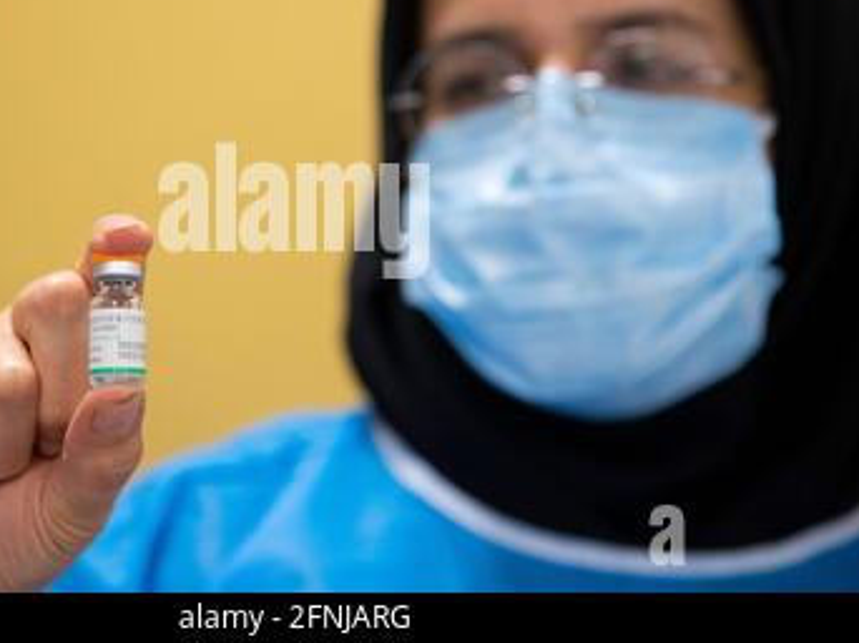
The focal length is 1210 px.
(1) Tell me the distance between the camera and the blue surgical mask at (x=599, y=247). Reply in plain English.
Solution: The distance from the camera to the blue surgical mask at (x=599, y=247) is 44.0 centimetres.
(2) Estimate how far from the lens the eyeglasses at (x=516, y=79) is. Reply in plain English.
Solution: The camera is separated from the eyeglasses at (x=516, y=79) by 47.5 centimetres.
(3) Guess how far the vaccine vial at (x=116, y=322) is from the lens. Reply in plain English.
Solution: The distance between the camera and the vaccine vial at (x=116, y=322) comes out to 32.4 centimetres.
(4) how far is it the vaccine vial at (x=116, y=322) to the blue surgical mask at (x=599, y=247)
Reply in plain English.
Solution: The straight-line distance between the vaccine vial at (x=116, y=322) and the blue surgical mask at (x=599, y=247) is 19.8 centimetres.
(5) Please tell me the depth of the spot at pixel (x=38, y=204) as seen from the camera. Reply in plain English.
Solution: Seen from the camera, the spot at pixel (x=38, y=204) lies at a depth of 46.6 centimetres.
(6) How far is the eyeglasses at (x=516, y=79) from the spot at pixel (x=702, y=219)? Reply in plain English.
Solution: The distance separating the eyeglasses at (x=516, y=79) and the spot at pixel (x=702, y=219) is roughly 9.0 centimetres.
